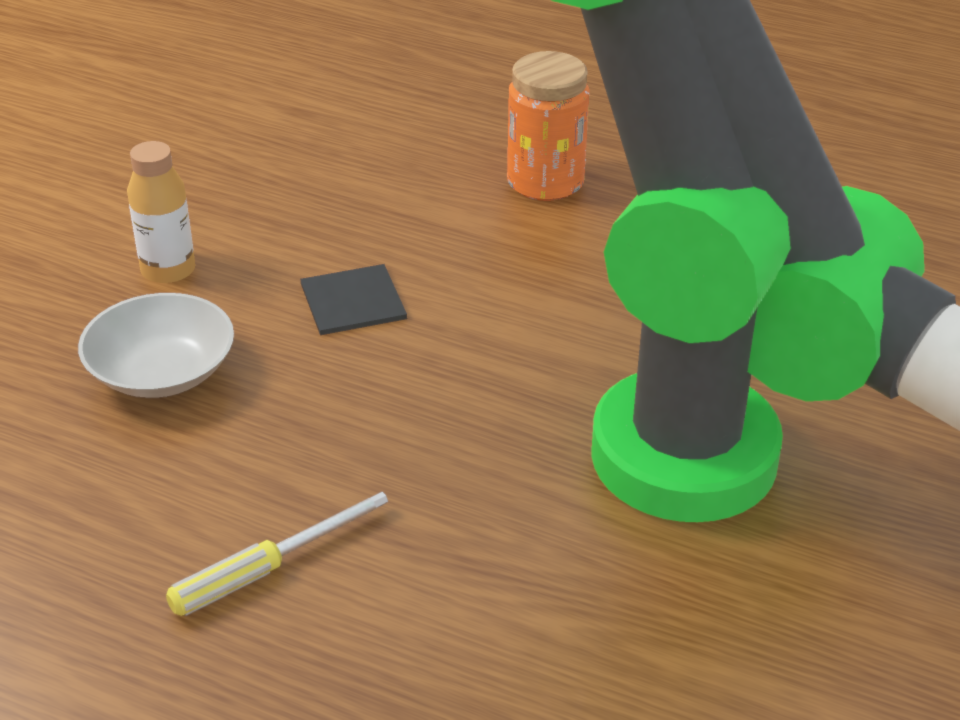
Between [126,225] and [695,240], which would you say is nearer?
[695,240]

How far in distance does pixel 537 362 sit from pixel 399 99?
40.2 centimetres

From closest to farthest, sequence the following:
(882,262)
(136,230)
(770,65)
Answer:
(770,65) → (882,262) → (136,230)

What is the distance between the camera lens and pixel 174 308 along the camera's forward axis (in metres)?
1.15

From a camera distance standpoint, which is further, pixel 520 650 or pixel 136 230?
pixel 136 230

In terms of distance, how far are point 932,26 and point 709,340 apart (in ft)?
2.57

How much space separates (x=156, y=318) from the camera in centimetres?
114.9

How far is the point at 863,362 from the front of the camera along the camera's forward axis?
0.93 m

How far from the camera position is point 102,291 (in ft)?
3.94

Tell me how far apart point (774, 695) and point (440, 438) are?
0.983ft

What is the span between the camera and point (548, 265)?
123.1cm

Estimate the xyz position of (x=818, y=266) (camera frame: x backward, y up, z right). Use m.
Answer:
(-0.920, 0.056, 0.203)

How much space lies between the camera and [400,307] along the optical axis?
1179 millimetres

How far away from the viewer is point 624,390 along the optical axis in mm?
1059

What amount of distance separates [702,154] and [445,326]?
0.35 meters

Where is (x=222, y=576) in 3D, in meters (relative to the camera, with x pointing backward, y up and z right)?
(-0.947, -0.134, -0.159)

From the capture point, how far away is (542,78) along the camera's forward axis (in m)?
1.24
